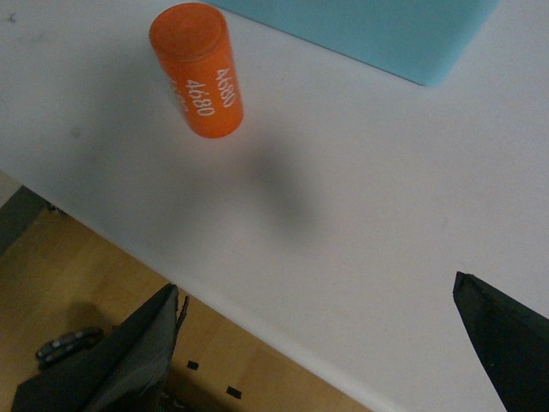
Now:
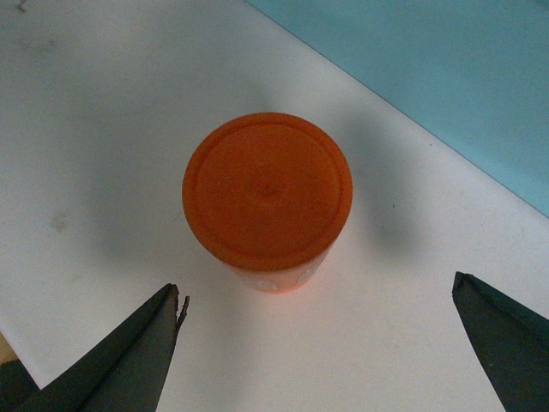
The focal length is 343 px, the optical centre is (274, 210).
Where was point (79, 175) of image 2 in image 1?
[80, 104]
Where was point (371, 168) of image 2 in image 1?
[266, 64]
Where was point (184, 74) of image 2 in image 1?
[135, 35]
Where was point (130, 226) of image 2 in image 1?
[121, 124]
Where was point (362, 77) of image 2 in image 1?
[249, 13]
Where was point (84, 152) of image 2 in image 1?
[80, 91]
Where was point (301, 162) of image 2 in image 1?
[202, 19]
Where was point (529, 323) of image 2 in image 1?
on the gripper
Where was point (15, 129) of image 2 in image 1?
[28, 87]
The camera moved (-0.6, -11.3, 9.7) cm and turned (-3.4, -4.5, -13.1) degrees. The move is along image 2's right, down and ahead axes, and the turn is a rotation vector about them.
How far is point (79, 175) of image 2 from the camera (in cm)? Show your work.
Match in image 1: (80, 104)
Lens distortion: small
With the camera's turn undone = (80, 104) rotated by (3.4, 4.5, 13.1) degrees = (140, 48)
Disparity in y = 48 - 175 = -127 px
Pixels from centre = 48 - 210 = -162 px
Depth = (focal length * move down - pixels from centre * move ahead) / disparity = (343 * (-11.3) - (-162) * 9.7) / (-127) = (-3875.9 - (-1571.4)) / (-127) = -2304.5 / (-127) = 18.1 cm
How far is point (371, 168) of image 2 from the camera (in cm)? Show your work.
Match in image 1: (266, 64)
Lens distortion: small
With the camera's turn undone = (266, 64) rotated by (3.4, 4.5, 13.1) degrees = (330, 44)
Disparity in y = 44 - 168 = -124 px
Pixels from centre = 44 - 210 = -166 px
Depth = (focal length * move down - pixels from centre * move ahead) / disparity = (343 * (-11.3) - (-166) * 9.7) / (-124) = (-3875.9 - (-1610.2)) / (-124) = -2265.7 / (-124) = 18.3 cm
